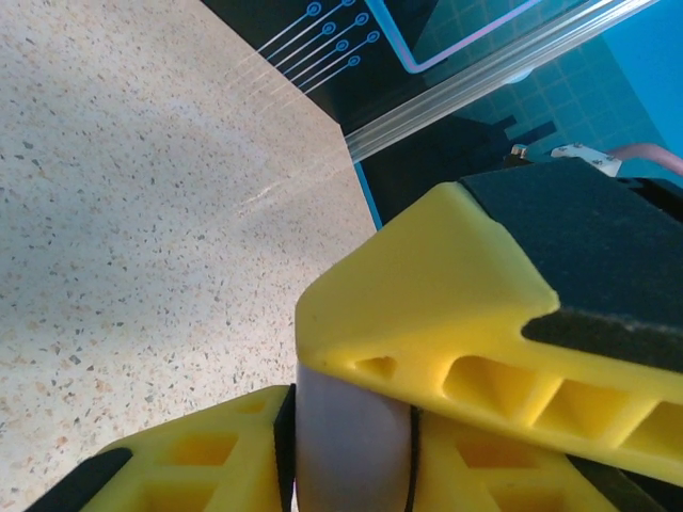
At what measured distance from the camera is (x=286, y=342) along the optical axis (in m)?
0.32

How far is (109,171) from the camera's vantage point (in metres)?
0.23

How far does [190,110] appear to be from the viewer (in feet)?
1.08

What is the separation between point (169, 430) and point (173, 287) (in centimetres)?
18.7

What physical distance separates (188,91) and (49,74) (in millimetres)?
126

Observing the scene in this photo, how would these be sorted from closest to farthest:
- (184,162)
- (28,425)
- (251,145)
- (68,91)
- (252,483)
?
(252,483) → (28,425) → (68,91) → (184,162) → (251,145)

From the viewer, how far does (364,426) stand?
0.214 feet

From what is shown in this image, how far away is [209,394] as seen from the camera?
0.23 m

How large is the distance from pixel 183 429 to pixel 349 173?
600mm

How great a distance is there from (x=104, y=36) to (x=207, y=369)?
0.757 feet

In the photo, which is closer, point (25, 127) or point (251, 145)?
point (25, 127)

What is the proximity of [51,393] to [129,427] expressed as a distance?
37 millimetres

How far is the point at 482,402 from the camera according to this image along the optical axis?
59mm

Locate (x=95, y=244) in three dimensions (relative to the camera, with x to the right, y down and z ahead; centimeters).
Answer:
(-12.4, -0.5, 20.8)

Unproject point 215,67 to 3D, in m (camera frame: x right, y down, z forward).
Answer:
(-0.121, -0.180, 0.396)

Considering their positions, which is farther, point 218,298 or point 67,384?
point 218,298

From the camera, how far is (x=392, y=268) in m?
0.06

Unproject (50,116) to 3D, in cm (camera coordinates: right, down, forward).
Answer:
(-15.2, -7.2, 21.5)

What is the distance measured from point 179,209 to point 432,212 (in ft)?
0.80

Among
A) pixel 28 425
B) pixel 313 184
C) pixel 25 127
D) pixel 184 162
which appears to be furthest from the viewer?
pixel 313 184

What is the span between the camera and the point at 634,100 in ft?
1.91

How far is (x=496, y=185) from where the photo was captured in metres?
0.07

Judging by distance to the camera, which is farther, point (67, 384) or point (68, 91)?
point (68, 91)
